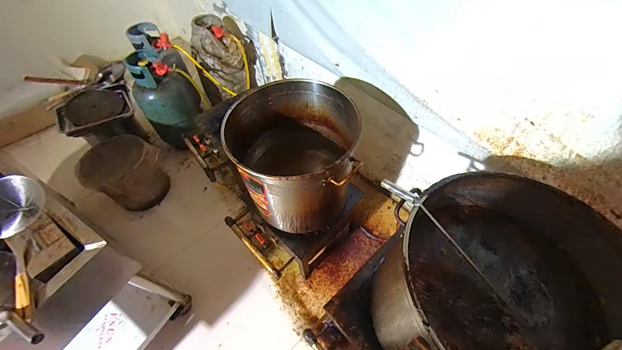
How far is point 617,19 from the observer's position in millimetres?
588

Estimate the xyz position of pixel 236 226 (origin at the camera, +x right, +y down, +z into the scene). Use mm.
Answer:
(-356, 247, 1259)

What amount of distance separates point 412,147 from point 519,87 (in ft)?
1.702

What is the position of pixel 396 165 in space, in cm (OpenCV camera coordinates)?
(47.3, -5.0, 144.8)

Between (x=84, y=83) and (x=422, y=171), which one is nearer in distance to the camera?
(x=422, y=171)

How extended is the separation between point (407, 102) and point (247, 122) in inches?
25.37

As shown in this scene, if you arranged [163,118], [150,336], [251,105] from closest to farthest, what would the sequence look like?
1. [251,105]
2. [150,336]
3. [163,118]

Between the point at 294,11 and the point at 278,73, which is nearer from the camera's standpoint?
the point at 294,11

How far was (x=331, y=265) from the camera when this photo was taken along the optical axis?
143.2 centimetres

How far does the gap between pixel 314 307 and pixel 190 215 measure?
92.2cm

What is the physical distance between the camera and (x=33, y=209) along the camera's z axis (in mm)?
750

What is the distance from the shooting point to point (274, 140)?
1187 mm

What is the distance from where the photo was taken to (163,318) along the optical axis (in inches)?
45.02

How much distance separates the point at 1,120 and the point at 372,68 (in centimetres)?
203.0

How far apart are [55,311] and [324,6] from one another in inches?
54.98

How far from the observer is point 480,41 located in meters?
0.828

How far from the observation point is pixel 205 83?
192.8 centimetres

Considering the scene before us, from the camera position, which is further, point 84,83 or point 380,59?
point 84,83

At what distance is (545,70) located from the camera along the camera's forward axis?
720mm

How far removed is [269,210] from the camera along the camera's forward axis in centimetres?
98.0

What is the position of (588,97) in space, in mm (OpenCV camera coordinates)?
(719, -200, 680)

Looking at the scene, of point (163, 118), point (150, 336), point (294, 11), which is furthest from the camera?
point (163, 118)

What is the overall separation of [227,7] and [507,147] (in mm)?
1868
